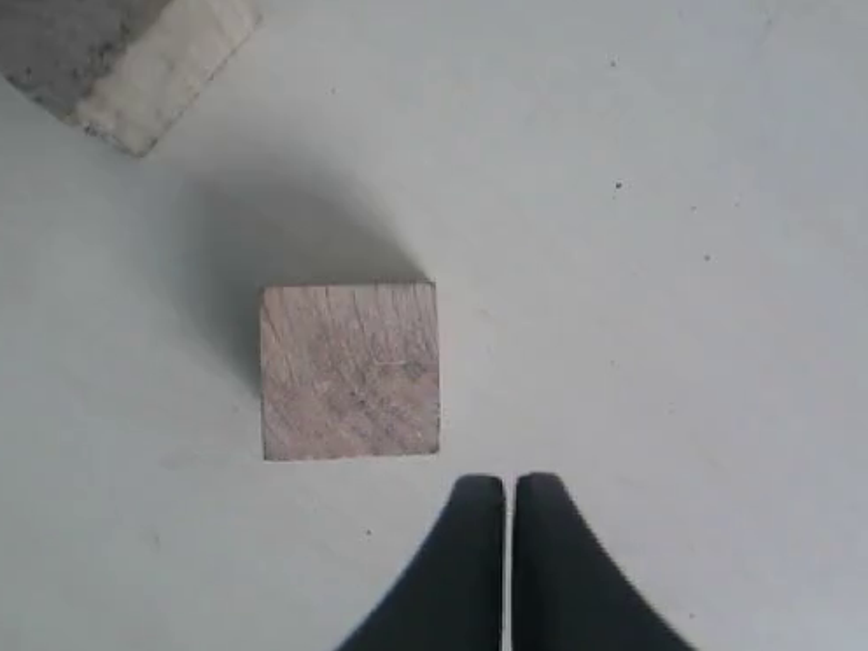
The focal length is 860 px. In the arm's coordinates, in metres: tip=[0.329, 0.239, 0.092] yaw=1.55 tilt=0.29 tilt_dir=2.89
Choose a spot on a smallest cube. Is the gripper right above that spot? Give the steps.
Smallest cube: pixel (352, 368)
Spot straight below the gripper: (466, 385)
Offset right in the image ≈ -0.027 m
Offset up in the image ≈ 0.011 m
Image right, in the arm's axes = (cos(yaw), sin(yaw)) = (cos(1.55), sin(1.55)) = (0.021, 1.000)
Image up, in the arm's axes = (-sin(yaw), cos(yaw)) = (-1.000, 0.021)
Move = offset right × image right + offset up × image up = -0.027 × (0.021, 1.000) + 0.011 × (-1.000, 0.021) = (-0.012, -0.027) m
Target = tip + move = (0.329, 0.239) + (-0.012, -0.027) = (0.317, 0.212) m
Distance to move = √((-0.012)² + (-0.027)²) = 0.030 m
Lined up (within 0.02 m)? 0.030 ≥ 0.02, so no
